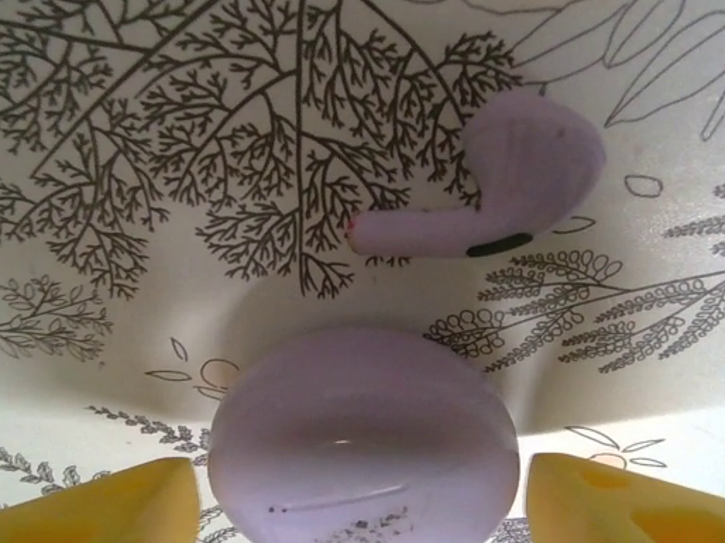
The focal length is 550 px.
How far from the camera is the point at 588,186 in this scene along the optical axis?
0.210 feet

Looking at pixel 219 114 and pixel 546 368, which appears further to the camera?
pixel 546 368

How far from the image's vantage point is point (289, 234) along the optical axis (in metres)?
0.08

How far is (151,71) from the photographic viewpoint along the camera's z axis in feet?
0.22

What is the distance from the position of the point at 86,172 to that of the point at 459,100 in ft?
0.17

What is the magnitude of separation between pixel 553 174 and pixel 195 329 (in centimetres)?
6.0

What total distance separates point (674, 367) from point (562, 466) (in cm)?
2.7

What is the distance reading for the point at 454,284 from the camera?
84 millimetres

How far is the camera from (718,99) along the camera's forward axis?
0.223ft

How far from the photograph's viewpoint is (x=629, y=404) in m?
0.10

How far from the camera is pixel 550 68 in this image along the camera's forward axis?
0.219 feet

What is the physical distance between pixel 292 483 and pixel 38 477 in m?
0.07

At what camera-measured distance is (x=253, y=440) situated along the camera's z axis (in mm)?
77

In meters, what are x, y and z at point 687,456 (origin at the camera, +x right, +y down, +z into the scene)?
(0.061, 0.034, 0.102)

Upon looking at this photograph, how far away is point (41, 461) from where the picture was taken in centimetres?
11.1

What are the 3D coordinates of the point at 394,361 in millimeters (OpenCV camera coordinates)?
(4, 12, 76)

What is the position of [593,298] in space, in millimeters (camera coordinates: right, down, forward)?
(35, 4, 84)

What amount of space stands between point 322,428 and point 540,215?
3.9cm

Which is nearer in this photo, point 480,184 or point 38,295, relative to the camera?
point 480,184

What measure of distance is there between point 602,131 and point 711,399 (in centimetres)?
5.5

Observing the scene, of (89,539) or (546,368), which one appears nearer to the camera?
(89,539)
